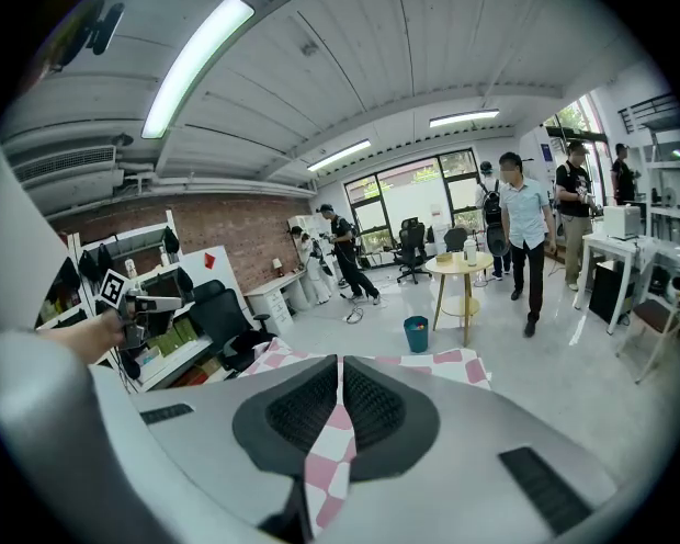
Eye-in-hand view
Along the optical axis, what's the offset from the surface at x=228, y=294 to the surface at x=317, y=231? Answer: Approximately 3.13 metres.
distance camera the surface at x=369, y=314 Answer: Approximately 2.55 metres.
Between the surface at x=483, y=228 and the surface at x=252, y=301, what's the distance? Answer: Approximately 5.90 metres.
